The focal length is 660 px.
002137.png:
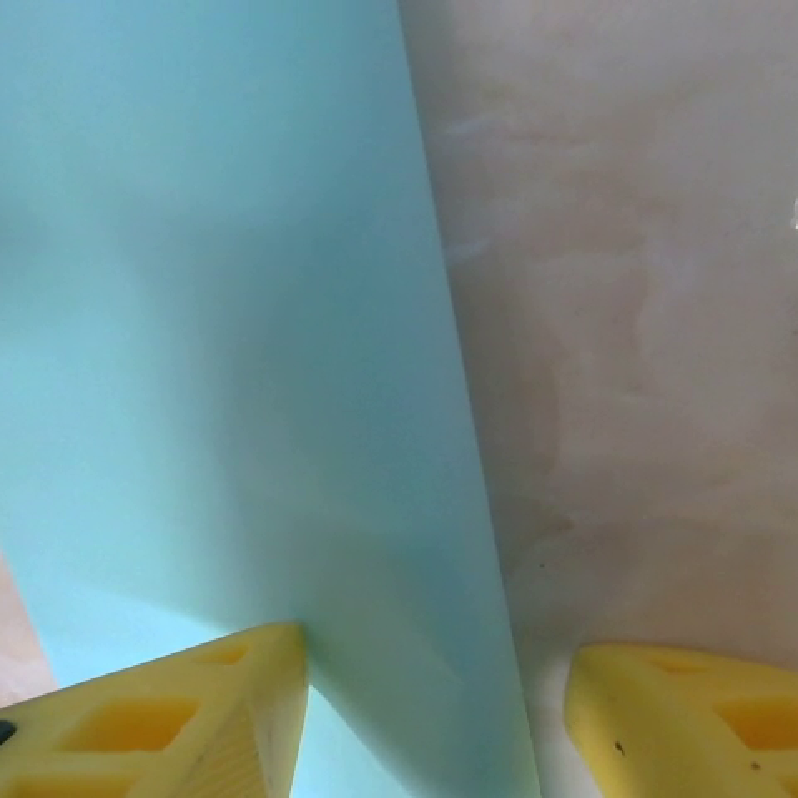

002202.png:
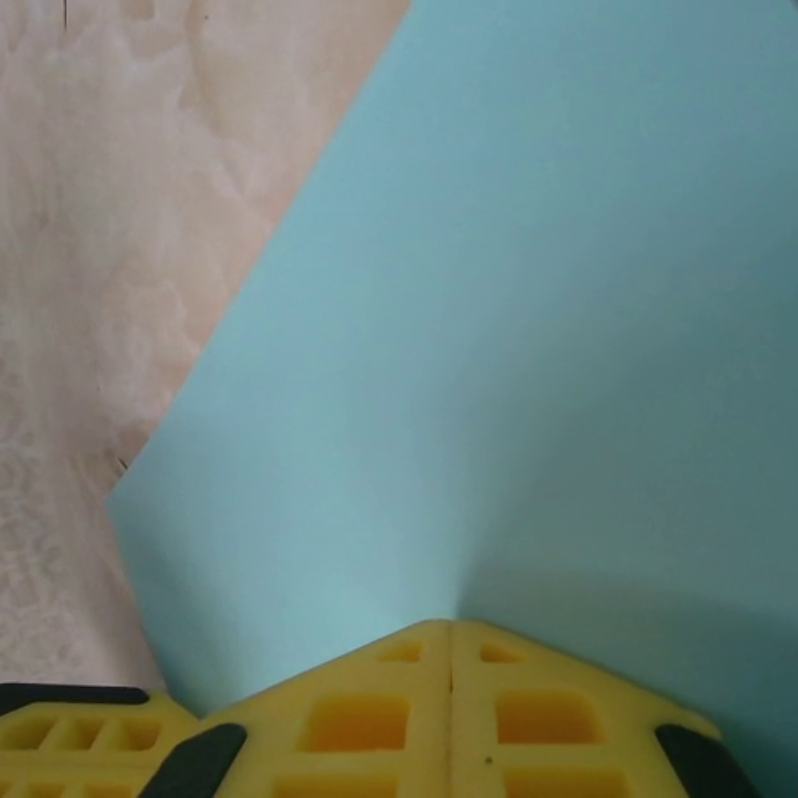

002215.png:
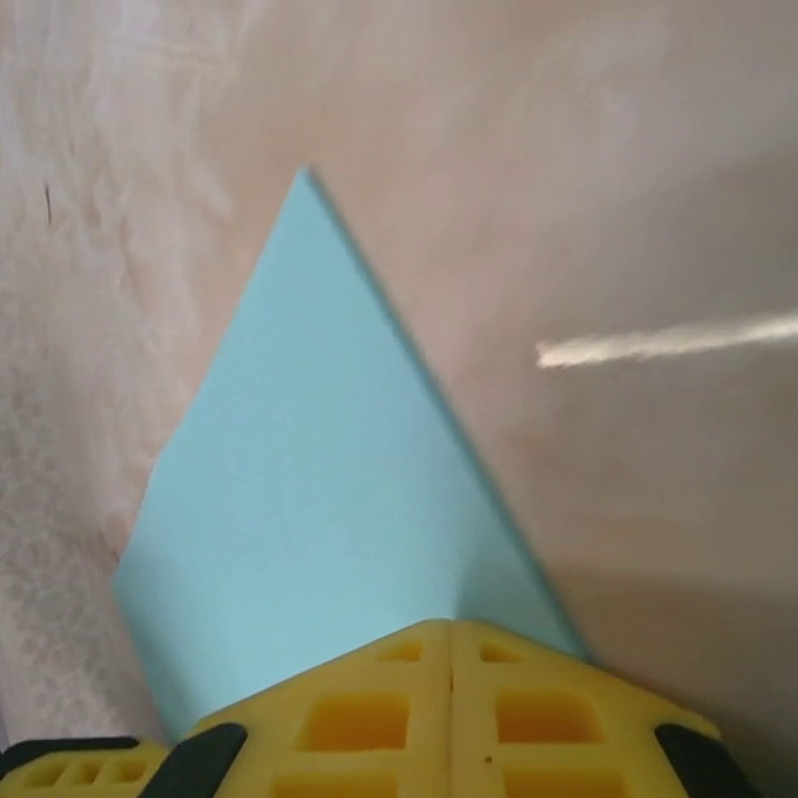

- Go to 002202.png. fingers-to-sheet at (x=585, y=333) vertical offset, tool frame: up 4.9 centimetres
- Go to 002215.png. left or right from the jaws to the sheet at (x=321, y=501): left
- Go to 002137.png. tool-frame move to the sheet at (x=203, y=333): left 3.0 centimetres, then up 4.6 centimetres, then forward 0.5 centimetres
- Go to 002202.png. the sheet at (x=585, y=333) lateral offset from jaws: right 1.3 centimetres
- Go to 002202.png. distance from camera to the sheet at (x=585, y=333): 6.9 centimetres
